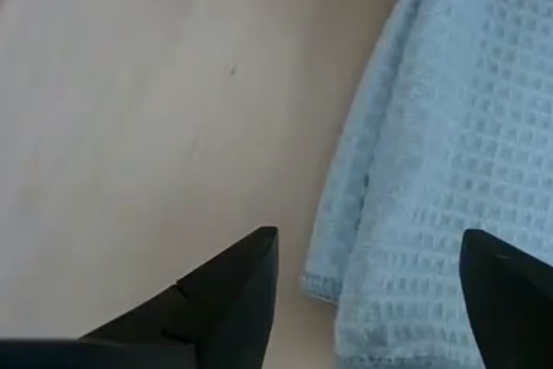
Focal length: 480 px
Tell me the sideways offset of the towel at x=546, y=150 relative to the end effector. I need it in centimetres.
Answer: Right: 7.2 cm.
Moving forward 10 cm along where it's aimed, does the hand stay short of the towel at x=546, y=150? Yes or no?
Answer: No.
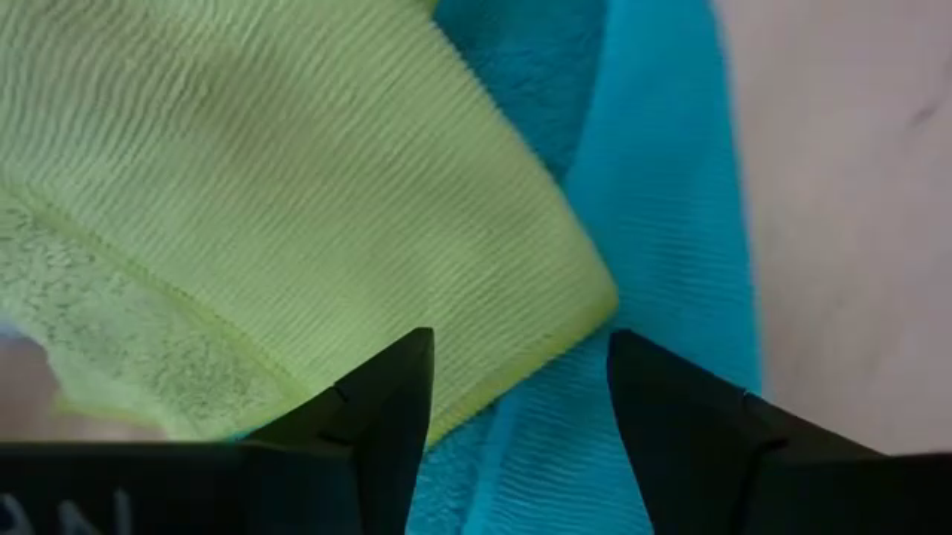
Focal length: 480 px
Tell me the sideways offset of the turquoise cloth at x=655, y=223 relative to the end effector. I need it in centimetres.
Answer: Right: 3.1 cm.
Moving forward 2.4 cm along where it's aimed, does the hand stay short of the turquoise cloth at x=655, y=223? Yes or no?
Answer: No.
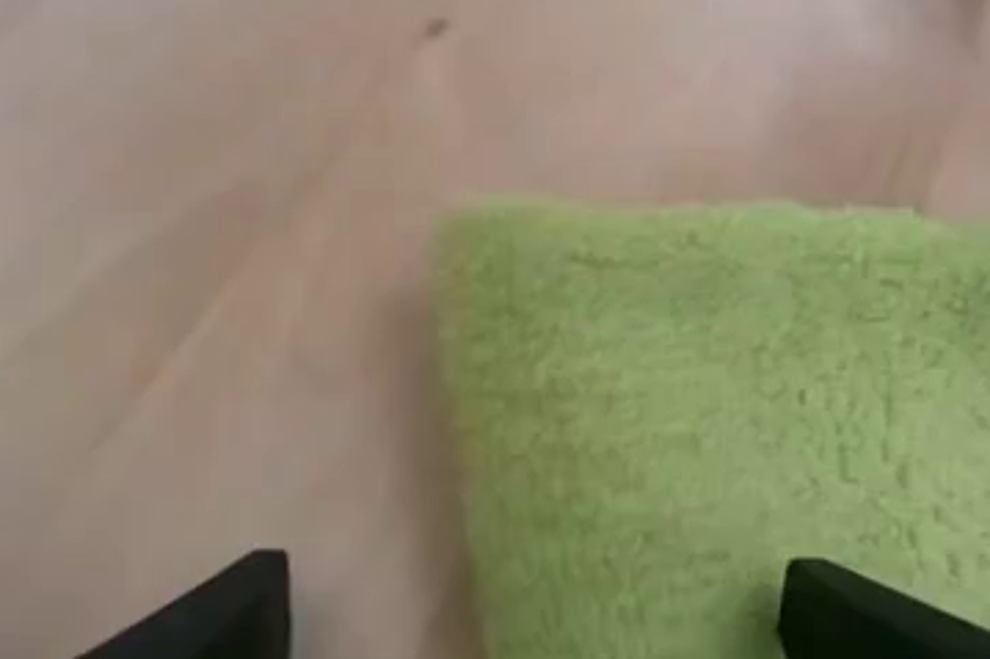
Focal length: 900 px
Tell me the sideways offset of the towel at x=801, y=442 relative to the end effector. I need it in centimetres.
Answer: Right: 4.2 cm.
Moving forward 5 cm along where it's aimed, does the hand stay short of the towel at x=801, y=442? Yes or no?
Answer: No.
